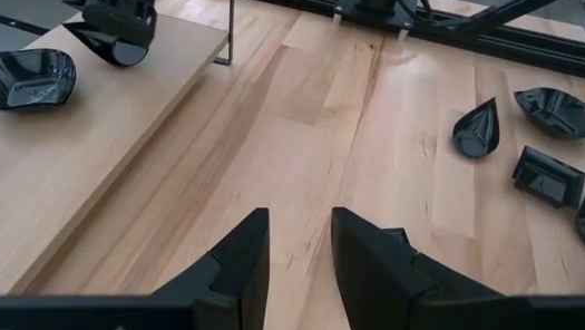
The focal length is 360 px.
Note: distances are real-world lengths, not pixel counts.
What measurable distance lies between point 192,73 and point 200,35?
7.9 cm

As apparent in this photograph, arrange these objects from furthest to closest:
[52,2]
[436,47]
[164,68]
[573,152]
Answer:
[52,2], [436,47], [573,152], [164,68]

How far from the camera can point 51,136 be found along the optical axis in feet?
1.013

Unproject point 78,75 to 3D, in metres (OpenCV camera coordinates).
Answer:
(-0.228, -0.096, 0.368)

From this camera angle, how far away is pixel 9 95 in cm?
30.6

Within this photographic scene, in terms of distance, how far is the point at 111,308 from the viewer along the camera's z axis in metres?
0.034

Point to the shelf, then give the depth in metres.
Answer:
(117, 105), 0.345 metres

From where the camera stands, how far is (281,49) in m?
0.525

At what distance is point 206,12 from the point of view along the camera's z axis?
573 millimetres

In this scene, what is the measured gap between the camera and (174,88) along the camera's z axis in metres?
0.372

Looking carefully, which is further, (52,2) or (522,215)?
(52,2)

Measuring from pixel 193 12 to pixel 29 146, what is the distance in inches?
14.19

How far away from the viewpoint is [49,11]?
206.6 centimetres

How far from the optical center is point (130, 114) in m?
0.340

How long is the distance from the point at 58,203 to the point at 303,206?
208 mm

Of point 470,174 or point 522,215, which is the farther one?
point 470,174

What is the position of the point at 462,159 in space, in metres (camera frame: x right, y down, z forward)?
(0.191, -0.006, 0.417)

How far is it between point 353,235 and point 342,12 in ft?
1.822
